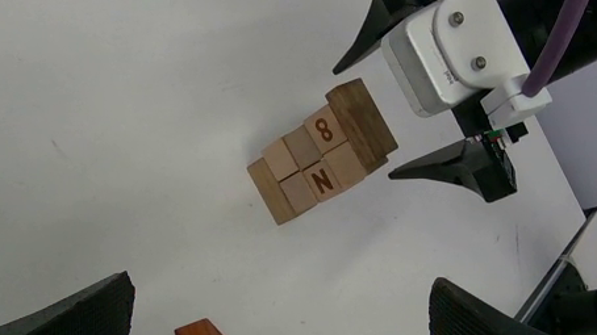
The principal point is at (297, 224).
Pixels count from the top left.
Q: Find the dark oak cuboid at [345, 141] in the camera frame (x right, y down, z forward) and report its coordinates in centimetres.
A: (3.4, -6.0, 37.5)
